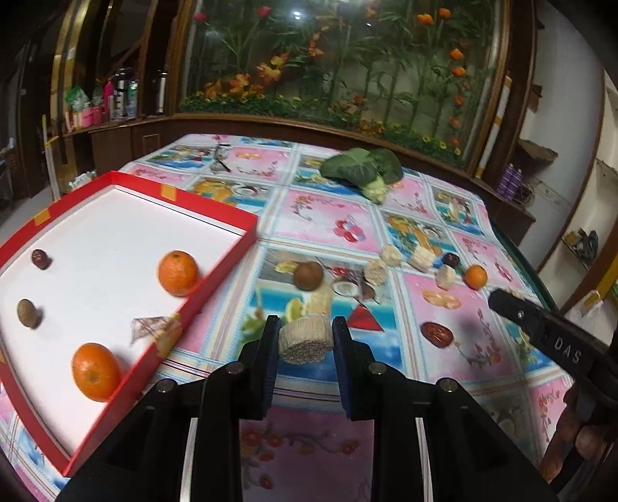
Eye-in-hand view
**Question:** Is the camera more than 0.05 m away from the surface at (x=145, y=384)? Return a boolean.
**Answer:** True

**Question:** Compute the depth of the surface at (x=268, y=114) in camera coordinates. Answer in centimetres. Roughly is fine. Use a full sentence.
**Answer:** Relative to the camera, the surface at (x=268, y=114) sits at a depth of 103 cm.

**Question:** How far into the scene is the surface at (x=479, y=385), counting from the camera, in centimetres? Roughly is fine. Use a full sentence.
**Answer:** Relative to the camera, the surface at (x=479, y=385) sits at a depth of 14 cm.

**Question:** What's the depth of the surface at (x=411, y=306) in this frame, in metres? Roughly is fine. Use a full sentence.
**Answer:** Looking through the camera, the surface at (x=411, y=306) is about 0.20 m away.

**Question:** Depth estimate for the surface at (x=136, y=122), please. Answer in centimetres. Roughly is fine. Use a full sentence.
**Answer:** The surface at (x=136, y=122) sits 89 cm from the camera.

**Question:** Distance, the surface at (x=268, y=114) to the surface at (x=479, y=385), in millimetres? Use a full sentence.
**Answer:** From the surface at (x=268, y=114) to the surface at (x=479, y=385) it is 1277 mm.

